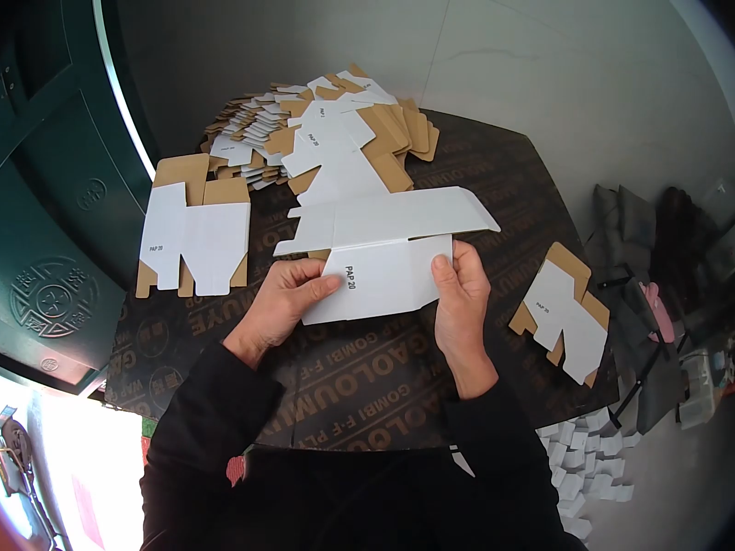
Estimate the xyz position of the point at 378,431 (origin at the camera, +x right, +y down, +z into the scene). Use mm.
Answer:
(13, 195, 316)

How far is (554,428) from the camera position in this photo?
3.097 feet

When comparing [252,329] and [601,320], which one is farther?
[601,320]

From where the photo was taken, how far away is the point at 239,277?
0.377m

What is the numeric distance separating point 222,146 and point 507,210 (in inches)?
23.45

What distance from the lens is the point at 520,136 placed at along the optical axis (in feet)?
2.306

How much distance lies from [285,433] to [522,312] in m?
0.400

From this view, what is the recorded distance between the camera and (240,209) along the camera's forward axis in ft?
1.304

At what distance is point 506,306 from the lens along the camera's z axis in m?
0.425

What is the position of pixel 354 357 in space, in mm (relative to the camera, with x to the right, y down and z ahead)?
(-17, 107, 357)

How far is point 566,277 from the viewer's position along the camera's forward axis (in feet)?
1.490

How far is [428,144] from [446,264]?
15.16 inches

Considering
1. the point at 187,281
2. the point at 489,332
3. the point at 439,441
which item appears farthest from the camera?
the point at 489,332

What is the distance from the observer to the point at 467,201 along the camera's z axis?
33.4cm

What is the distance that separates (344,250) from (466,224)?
0.137 m

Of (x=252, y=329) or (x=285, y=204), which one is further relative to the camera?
(x=285, y=204)

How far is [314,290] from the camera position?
0.914 ft

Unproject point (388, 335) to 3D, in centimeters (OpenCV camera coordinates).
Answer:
(2.8, 8.2, 37.8)

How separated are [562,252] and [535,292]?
0.480 feet

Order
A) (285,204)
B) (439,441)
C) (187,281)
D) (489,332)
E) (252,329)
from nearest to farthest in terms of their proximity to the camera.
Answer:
(252,329) → (439,441) → (187,281) → (489,332) → (285,204)

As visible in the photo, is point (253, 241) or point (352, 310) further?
point (253, 241)

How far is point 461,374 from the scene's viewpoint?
29.5 cm

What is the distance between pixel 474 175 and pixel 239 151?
48.7 cm
